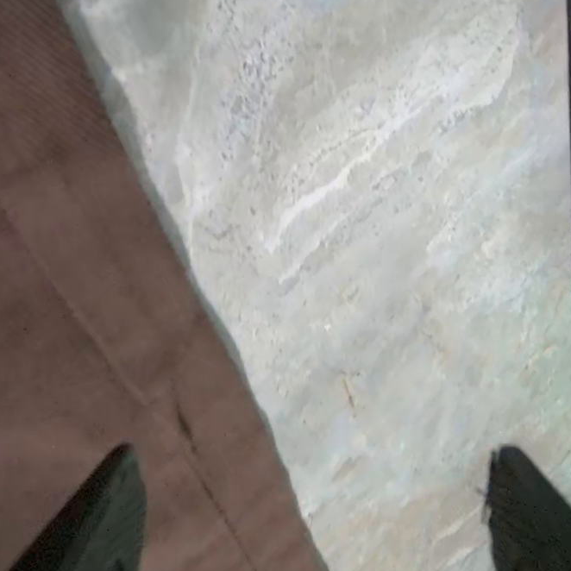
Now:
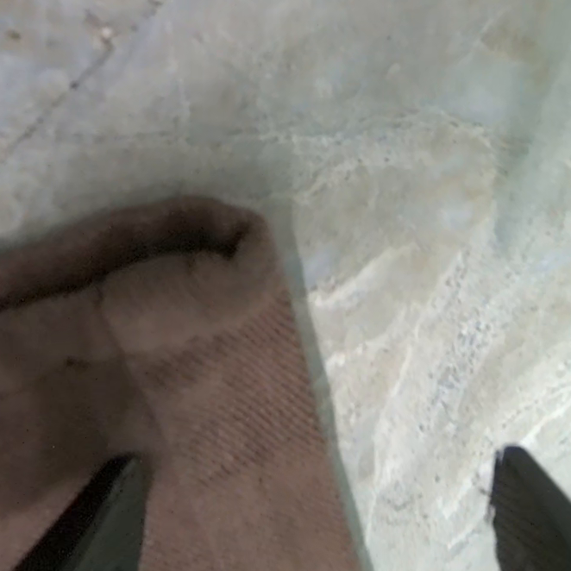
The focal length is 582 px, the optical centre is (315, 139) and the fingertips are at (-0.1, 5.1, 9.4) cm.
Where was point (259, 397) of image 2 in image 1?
[43, 93]
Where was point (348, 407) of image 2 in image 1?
[142, 126]
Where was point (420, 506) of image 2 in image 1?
[241, 238]
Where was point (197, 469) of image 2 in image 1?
out of view
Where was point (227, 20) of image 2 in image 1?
out of view
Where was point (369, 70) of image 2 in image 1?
out of view
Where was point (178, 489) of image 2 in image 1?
out of view
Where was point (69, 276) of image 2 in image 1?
out of view
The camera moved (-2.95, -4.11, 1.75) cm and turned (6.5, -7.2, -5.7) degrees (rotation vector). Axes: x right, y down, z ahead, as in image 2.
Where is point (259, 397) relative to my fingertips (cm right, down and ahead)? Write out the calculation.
Same point in image 1: (43, 93)
Lens distortion: small
Corrected for the turn = (43, 93) rotated by (-6.5, 7.2, 5.7) degrees = (131, 138)
Shift in y = 138 - 397 = -259 px
Pixels from centre = 138 - 139 = -1 px
Depth = (focal length * move down - pixels from centre * move ahead) / shift = (582 * (-4.11) - (-1) * 1.75) / (-259) = (-2392.02 - (-1.75)) / (-259) = -2390.27 / (-259) = 9.2 cm
Right of the camera ≈ -0.9 cm
Down from the camera ≈ 3.8 cm
From the fingertips = (right, down, depth) - fingertips = (-0.9, 3.8, 9.2) - (-0.1, 5.1, 9.4) = (-0.8, -1.3, -0.2) cm
Between the fingers? maybe
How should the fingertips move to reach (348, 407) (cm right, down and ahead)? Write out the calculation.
Same point in image 1: (142, 126)
Lens distortion: small
Corrected for the turn = (142, 126) rotated by (-6.5, 7.2, 5.7) degrees = (218, 178)
Shift in y = 178 - 407 = -229 px
Pixels from centre = 178 - 139 = 39 px
Depth = (focal length * move down - pixels from centre * move ahead) / shift = (582 * (-4.11) - 39 * 1.75) / (-229) = (-2392.02 - 68.25) / (-229) = -2460.27 / (-229) = 10.7 cm
Right of the camera ≈ 0.6 cm
Down from the camera ≈ 4.6 cm
From the fingertips = (right, down, depth) - fingertips = (0.6, 4.6, 10.7) - (-0.1, 5.1, 9.4) = (0.7, -0.5, 1.3) cm
Between the fingers? maybe
